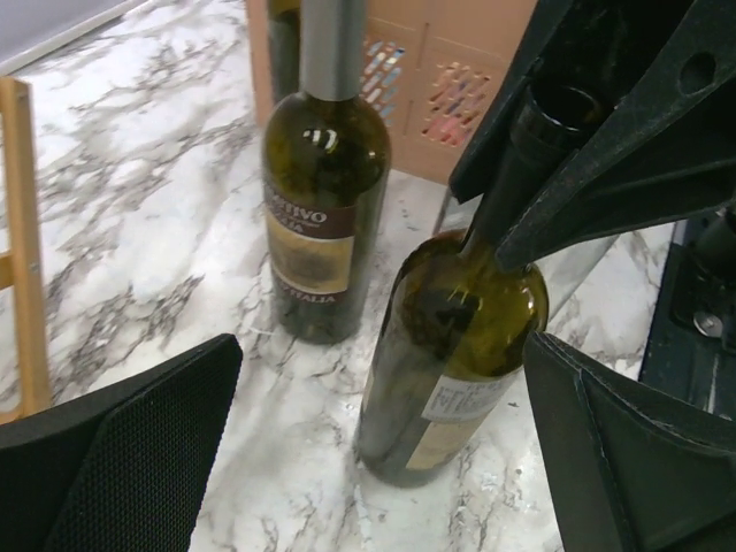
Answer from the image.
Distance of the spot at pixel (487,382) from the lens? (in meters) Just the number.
0.214
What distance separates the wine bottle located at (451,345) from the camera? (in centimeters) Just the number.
20.5
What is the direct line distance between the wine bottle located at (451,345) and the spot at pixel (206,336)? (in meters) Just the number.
0.263
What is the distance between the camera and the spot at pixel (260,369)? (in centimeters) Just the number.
39.8
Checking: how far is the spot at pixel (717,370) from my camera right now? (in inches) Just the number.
17.0
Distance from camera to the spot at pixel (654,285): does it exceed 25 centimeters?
yes
